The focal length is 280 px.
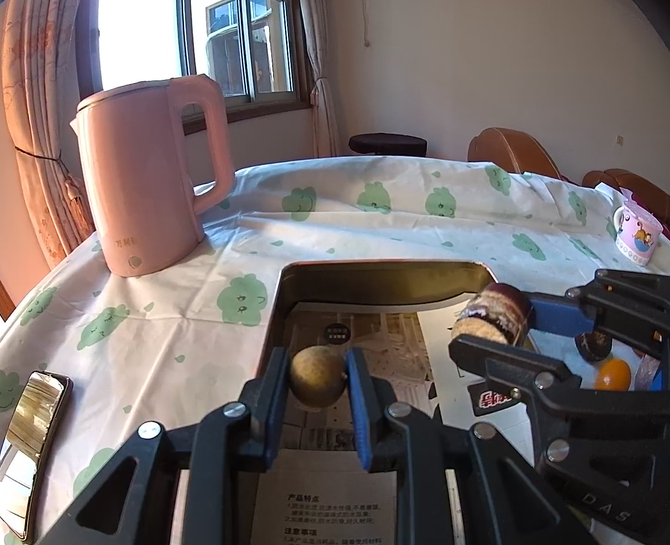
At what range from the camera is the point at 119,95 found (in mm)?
173

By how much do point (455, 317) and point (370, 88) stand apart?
98.06 inches

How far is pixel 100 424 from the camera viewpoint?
0.395 feet

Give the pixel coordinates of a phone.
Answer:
(30, 450)

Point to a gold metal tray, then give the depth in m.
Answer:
[385,272], 0.198 m

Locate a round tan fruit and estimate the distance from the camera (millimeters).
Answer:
[317,374], 98 millimeters

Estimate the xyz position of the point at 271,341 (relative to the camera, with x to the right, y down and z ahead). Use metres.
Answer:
(-0.034, 0.037, 0.147)

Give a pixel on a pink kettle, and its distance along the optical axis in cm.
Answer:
(150, 177), 23.8 cm

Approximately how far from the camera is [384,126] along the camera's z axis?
87.82 inches

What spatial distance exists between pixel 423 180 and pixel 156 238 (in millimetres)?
344

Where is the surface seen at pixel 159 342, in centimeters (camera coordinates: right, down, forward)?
(-13.8, 5.5, 18.7)

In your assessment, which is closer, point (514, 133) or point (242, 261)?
point (242, 261)

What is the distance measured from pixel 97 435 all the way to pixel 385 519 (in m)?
0.185

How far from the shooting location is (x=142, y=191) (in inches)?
9.33

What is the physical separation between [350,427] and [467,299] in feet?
0.440

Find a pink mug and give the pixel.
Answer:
[636,239]

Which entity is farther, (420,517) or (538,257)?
(538,257)

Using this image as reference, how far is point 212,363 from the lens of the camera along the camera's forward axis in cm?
17.4

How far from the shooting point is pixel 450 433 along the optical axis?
0.230 feet

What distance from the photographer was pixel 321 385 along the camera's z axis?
3.83 inches

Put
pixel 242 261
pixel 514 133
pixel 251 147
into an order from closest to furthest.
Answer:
pixel 242 261
pixel 514 133
pixel 251 147

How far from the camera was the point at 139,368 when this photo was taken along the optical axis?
16.4cm
